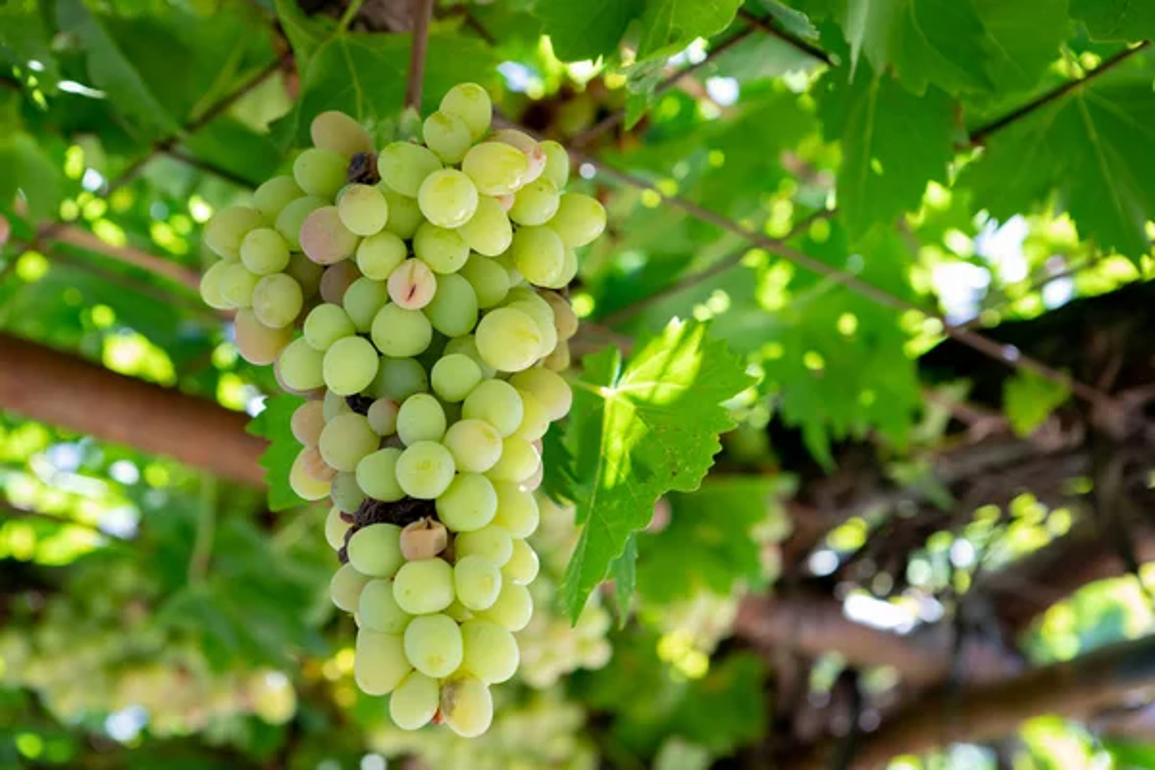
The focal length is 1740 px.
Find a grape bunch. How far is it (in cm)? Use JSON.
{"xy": [416, 378], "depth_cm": 58.5}
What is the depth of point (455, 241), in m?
0.587
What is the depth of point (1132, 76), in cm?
79.3
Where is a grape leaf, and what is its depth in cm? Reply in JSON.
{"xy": [643, 439], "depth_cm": 64.5}
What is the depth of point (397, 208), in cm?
59.2
